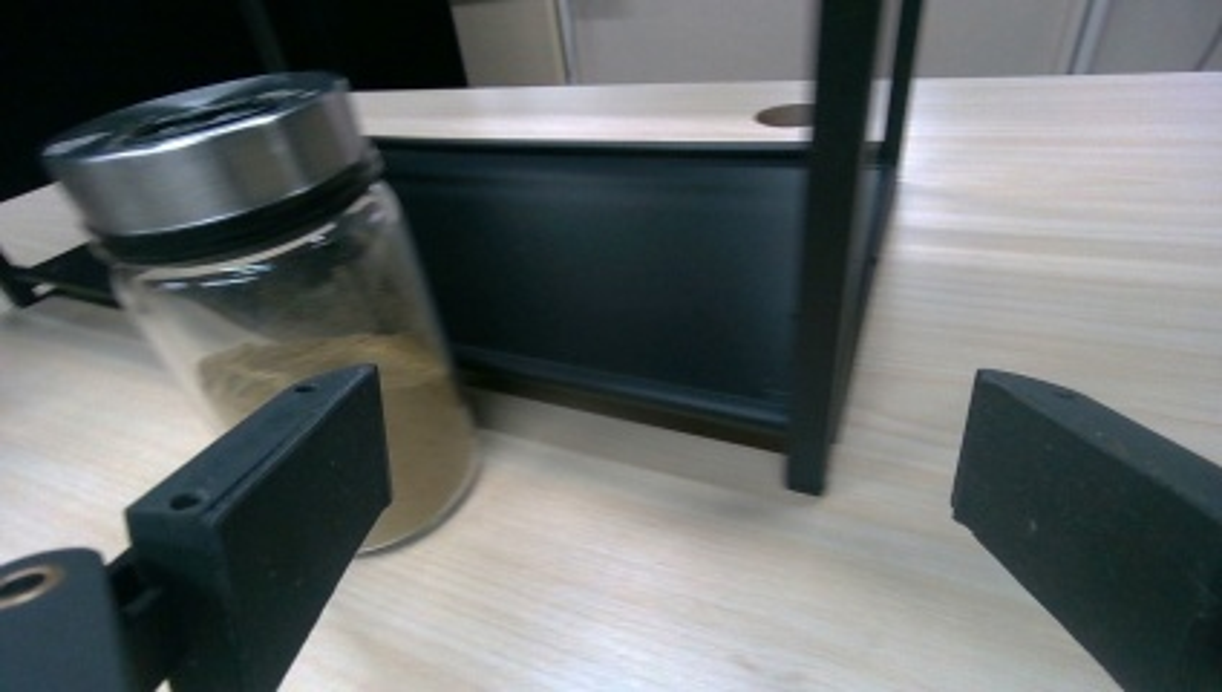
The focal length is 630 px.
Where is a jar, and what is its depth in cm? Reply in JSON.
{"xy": [226, 191], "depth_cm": 6.3}
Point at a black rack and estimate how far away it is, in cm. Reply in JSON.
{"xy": [727, 266], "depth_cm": 13.5}
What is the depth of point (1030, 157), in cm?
17.4
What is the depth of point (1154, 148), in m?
0.17
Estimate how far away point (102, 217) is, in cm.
6.4
